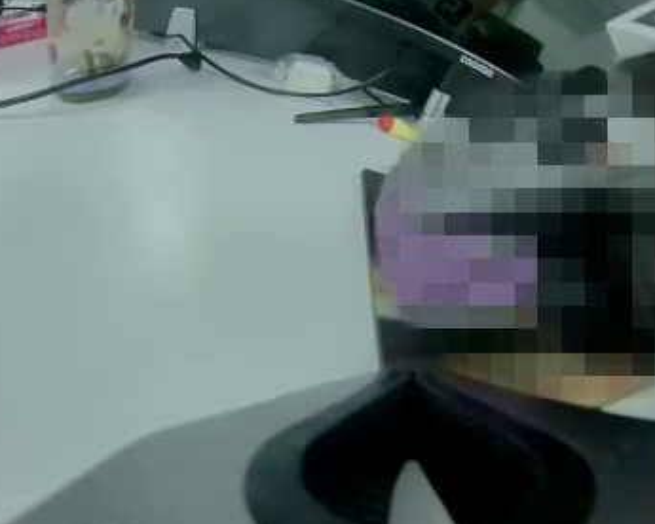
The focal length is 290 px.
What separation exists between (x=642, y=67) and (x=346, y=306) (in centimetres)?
15.5

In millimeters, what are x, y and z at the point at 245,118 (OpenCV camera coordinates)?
(-78, -126, 243)

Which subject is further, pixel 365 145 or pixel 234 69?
pixel 234 69

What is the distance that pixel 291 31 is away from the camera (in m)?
0.319

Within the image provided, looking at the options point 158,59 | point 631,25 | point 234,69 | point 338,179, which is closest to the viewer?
point 631,25

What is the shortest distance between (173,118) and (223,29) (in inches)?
9.27

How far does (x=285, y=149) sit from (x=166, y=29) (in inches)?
12.78

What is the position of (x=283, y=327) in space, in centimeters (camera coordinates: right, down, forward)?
(-1.9, 2.8, 12.4)

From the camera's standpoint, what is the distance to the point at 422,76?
1.127 ft

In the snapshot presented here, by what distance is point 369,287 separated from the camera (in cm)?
14.6

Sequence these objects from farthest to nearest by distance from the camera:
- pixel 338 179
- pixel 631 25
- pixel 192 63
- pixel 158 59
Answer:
pixel 192 63 > pixel 158 59 > pixel 338 179 > pixel 631 25

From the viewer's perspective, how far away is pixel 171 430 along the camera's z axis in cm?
9.0

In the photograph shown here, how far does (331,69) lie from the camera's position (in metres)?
0.302

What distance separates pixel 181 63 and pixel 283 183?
26.6cm

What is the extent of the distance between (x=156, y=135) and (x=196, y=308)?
151 mm

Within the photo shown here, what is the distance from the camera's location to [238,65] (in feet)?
1.102

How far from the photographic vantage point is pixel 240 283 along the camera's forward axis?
134mm

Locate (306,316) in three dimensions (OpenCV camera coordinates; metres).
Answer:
(-0.010, 0.024, 0.130)

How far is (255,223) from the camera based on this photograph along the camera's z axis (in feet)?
0.530

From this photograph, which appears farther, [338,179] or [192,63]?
[192,63]

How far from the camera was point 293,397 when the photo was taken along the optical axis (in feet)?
0.358

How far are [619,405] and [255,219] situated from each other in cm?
25.2

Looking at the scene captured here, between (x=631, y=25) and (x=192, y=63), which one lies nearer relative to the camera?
(x=631, y=25)
